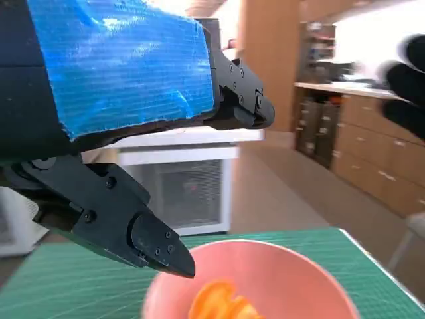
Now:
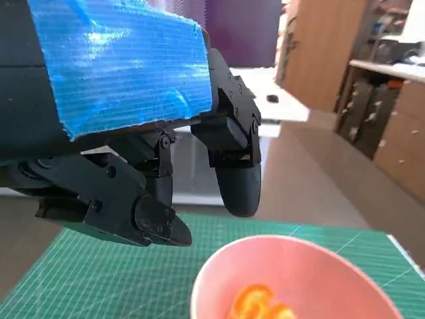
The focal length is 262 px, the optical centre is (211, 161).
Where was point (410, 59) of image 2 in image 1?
[346, 77]
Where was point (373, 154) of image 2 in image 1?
[329, 164]
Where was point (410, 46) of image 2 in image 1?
[342, 67]
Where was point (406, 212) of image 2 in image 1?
[367, 213]
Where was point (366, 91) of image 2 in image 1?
[313, 108]
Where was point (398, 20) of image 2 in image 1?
[328, 45]
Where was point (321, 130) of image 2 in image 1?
[280, 148]
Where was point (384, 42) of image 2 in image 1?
[321, 65]
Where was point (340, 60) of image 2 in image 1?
[287, 83]
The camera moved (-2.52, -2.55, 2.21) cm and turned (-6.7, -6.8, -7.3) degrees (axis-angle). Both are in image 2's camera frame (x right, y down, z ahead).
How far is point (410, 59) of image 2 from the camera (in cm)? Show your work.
Same point in image 1: (346, 77)
Lens distortion: small
Corrected for the turn = (346, 77) rotated by (6.7, 6.8, 7.3) degrees = (409, 56)
Shift in y = 56 - 59 = -3 px, too small to triangulate
Depth by eye ≈ 260.1 cm
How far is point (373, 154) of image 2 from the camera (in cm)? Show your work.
Same point in image 1: (329, 164)
Lens distortion: small
Corrected for the turn = (329, 164) rotated by (6.7, 6.8, 7.3) degrees = (370, 151)
Shift in x = 370 - 373 = -3 px, too small to triangulate
Depth by eye ≈ 269.8 cm
